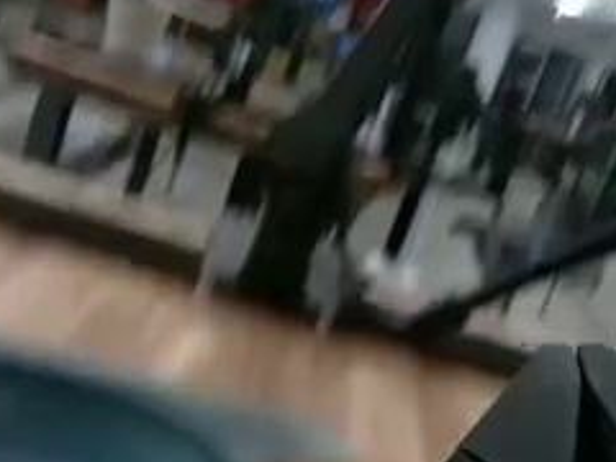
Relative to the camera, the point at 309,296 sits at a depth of 78.0 cm.
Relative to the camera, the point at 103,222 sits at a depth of 82.3 cm.
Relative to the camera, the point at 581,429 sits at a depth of 7.8 cm.
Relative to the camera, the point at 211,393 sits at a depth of 59.7 cm.
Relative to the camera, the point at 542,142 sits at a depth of 180.6 cm.
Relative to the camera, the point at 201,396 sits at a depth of 54.4 cm.
